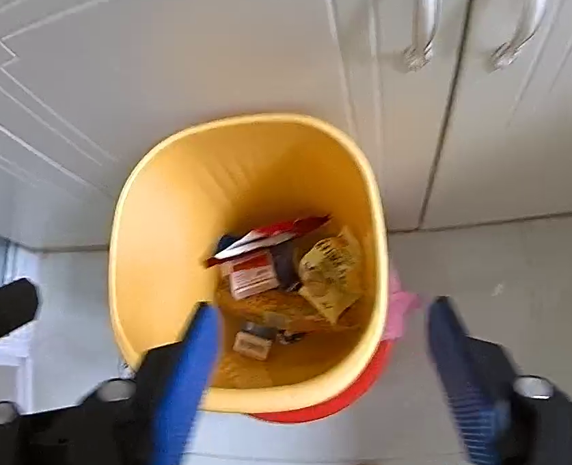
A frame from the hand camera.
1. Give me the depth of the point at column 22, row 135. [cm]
34.6 cm
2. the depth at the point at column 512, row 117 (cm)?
29.8 cm
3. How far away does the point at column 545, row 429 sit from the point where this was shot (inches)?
2.4 in
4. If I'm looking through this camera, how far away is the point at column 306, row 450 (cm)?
65.9 cm
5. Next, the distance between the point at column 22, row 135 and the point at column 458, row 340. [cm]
41.0 cm
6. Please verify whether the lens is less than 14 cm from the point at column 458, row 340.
Yes
